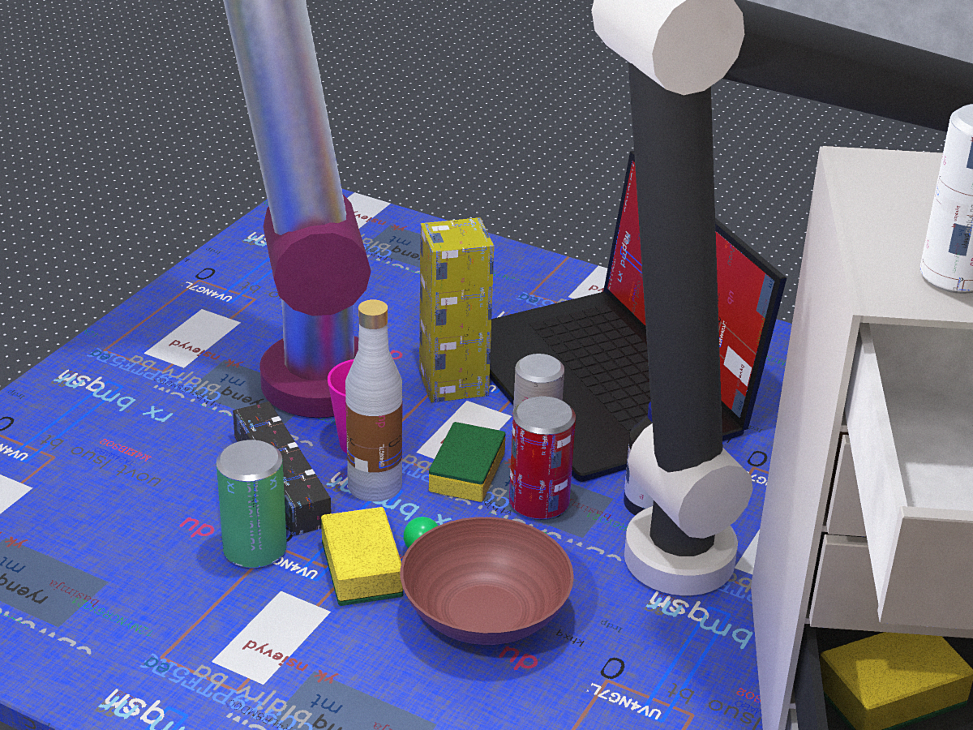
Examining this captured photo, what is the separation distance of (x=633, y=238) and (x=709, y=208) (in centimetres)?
61.9

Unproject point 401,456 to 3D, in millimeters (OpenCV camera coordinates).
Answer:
(-92, 99, 1828)

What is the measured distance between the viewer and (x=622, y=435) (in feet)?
6.31

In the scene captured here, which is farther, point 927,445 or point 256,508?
point 256,508

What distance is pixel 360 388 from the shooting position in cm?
175.4

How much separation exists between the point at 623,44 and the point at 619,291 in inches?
31.03

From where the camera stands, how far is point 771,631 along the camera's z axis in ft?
5.11

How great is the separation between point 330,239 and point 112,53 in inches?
113.41

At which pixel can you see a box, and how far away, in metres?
(297, 468), 1.812 metres

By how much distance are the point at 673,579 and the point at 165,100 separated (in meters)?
2.90

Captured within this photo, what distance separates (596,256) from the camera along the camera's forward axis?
3702mm

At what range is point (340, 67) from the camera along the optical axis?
4.47m

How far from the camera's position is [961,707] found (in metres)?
1.45

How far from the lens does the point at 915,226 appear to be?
134.1cm

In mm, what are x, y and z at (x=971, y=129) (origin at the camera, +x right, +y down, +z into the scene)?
(342, -166, 1188)

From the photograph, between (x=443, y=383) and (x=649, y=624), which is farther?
(x=443, y=383)

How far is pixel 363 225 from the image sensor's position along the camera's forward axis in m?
2.32

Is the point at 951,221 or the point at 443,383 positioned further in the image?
the point at 443,383
